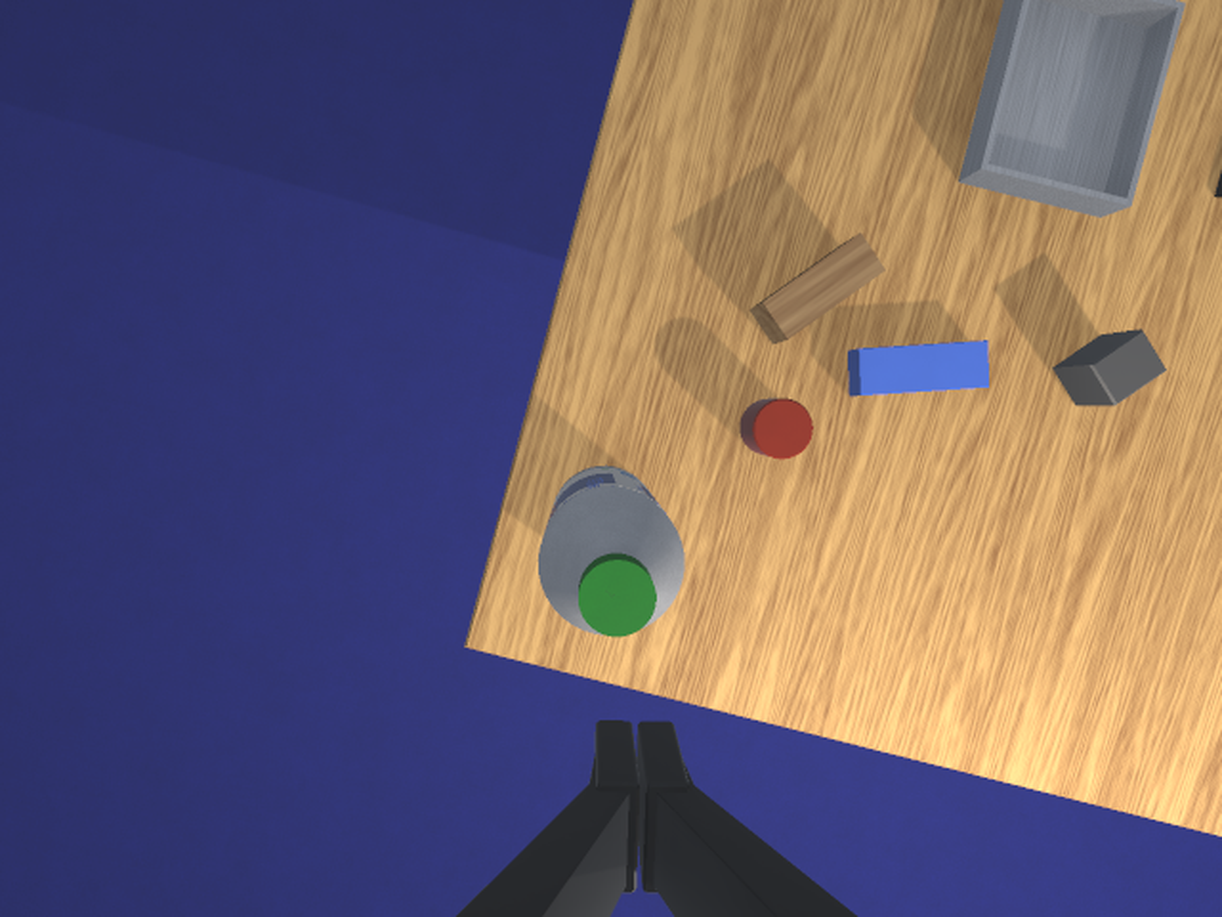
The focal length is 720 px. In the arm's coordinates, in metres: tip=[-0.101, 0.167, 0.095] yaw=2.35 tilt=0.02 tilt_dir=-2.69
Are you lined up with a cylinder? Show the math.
Cylinder: pixel (776, 428)
Spot straight below the gripper: (609, 586)
Error right in the image ≈ 0.106 m
Error up in the image ≈ 0.057 m
Image right, in the arm's axes = (cos(yaw), sin(yaw)) = (cos(2.35), sin(2.35)) = (-0.703, 0.711)
Image up, in the arm's axes = (-sin(yaw), cos(yaw)) = (-0.711, -0.703)
Move = error right * image right + error up * image up = 0.106 * (-0.703, 0.711) + 0.057 * (-0.711, -0.703) = (-0.115, 0.035) m
Goal = tip + move = (-0.101, 0.167) + (-0.115, 0.035) = (-0.216, 0.202) m
Distance to move = sqrt((-0.115)^2 + 0.035^2) = 0.120 m
Lined up (within 0.02 m)? 0.120 >= 0.02, so no
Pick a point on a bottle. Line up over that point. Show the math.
Bottle: pixel (610, 532)
Spot straight below the gripper: (609, 586)
Error right in the image ≈ 0.001 m
Error up in the image ≈ 0.015 m
Image right, in the arm's axes = (cos(yaw), sin(yaw)) = (cos(2.35), sin(2.35)) = (-0.703, 0.711)
Image up, in the arm's axes = (-sin(yaw), cos(yaw)) = (-0.711, -0.703)
Move = error right * image right + error up * image up = 0.001 * (-0.703, 0.711) + 0.015 * (-0.711, -0.703) = (-0.011, -0.010) m
Goal = tip + move = (-0.101, 0.167) + (-0.011, -0.010) = (-0.112, 0.157) m
Distance to move = sqrt((-0.011)^2 + (-0.010)^2) = 0.015 m
Lined up before moving (within 0.02 m)? 0.015 < 0.02, so yes
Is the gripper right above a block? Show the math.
Block: pixel (818, 289)
Spot straight below the gripper: (609, 586)
Error right in the image ≈ 0.128 m
Error up in the image ≈ 0.142 m
Image right, in the arm's axes = (cos(yaw), sin(yaw)) = (cos(2.35), sin(2.35)) = (-0.703, 0.711)
Image up, in the arm's axes = (-sin(yaw), cos(yaw)) = (-0.711, -0.703)
Move = error right * image right + error up * image up = 0.128 * (-0.703, 0.711) + 0.142 * (-0.711, -0.703) = (-0.191, -0.009) m
Goal = tip + move = (-0.101, 0.167) + (-0.191, -0.009) = (-0.292, 0.158) m
Distance to move = sqrt((-0.191)^2 + (-0.009)^2) = 0.191 m
Lined up (within 0.02 m)? 0.191 >= 0.02, so no
